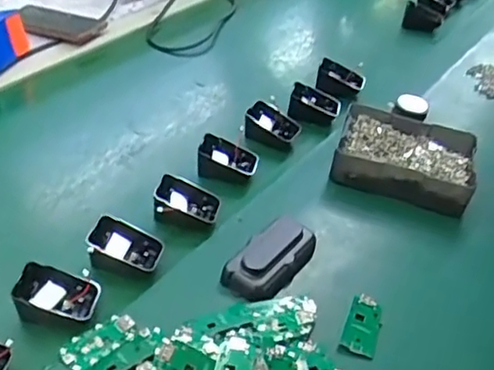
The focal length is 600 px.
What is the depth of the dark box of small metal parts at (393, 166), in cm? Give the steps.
Edge pixels: (339, 140), (476, 180)
Real size: about 17.3 cm
Apparent size = sqrt((476 - 339)^2 + (180 - 140)^2) = 143 px
Depth = focal length * real size / apparent size = 600 * 17.3 / 143 = 72.6 cm
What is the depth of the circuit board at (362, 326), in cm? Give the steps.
Edge pixels: (370, 296), (353, 353)
Real size: about 5.4 cm
Apparent size = sqrt((370 - 353)^2 + (353 - 296)^2) = 59 px
Depth = focal length * real size / apparent size = 600 * 5.4 / 59 = 54.9 cm
